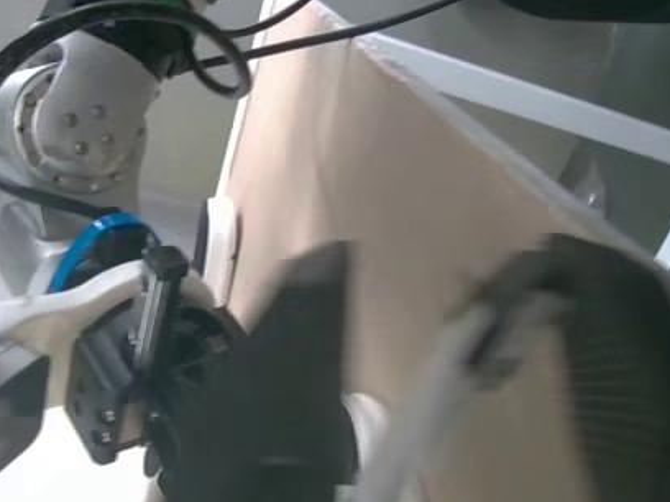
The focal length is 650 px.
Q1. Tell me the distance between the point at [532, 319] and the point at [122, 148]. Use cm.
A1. 21.2

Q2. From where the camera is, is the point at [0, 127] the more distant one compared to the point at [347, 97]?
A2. no

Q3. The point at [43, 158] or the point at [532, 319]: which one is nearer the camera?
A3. point at [532, 319]

